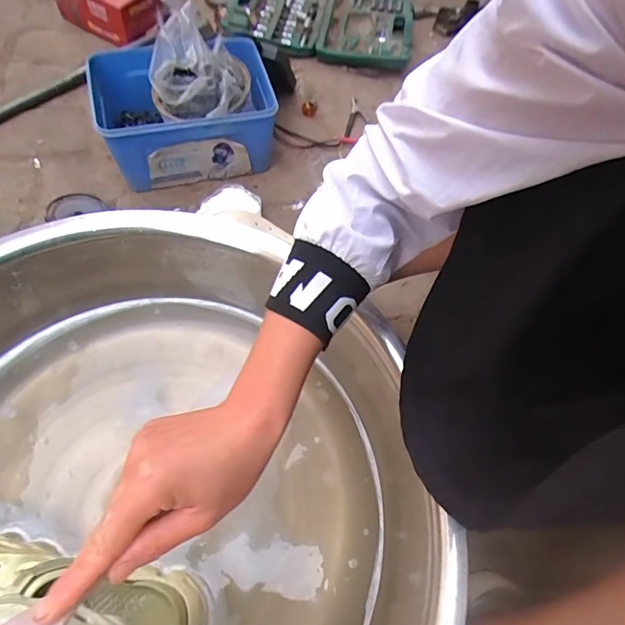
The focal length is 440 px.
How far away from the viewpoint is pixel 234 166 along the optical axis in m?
0.719

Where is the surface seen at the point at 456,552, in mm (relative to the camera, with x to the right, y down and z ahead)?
(125, 207, 381)

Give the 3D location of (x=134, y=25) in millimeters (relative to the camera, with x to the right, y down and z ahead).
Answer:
(-315, -508, 784)

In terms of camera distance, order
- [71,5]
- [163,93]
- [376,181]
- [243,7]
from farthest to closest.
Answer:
[243,7]
[71,5]
[163,93]
[376,181]

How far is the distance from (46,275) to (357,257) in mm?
367

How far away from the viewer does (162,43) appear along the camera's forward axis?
2.009ft

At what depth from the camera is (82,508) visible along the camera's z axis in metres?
0.474

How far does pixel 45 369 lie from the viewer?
0.518m

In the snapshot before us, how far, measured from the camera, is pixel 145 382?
55.1cm

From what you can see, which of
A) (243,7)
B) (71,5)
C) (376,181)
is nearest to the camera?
(376,181)

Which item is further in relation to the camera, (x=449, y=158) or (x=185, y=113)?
(x=185, y=113)

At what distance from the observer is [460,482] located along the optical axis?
0.382m

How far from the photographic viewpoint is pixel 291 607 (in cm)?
45.9

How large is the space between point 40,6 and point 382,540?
995 mm

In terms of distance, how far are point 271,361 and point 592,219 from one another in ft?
0.742

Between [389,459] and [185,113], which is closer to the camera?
[389,459]

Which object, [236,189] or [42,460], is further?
[236,189]

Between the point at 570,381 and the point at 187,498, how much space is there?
12.41 inches

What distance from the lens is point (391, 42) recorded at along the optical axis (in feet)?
3.224

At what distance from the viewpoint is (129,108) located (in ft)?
2.326

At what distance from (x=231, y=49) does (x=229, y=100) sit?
116 mm

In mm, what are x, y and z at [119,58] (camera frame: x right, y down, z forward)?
(-284, -375, 653)

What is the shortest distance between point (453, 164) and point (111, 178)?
626 millimetres
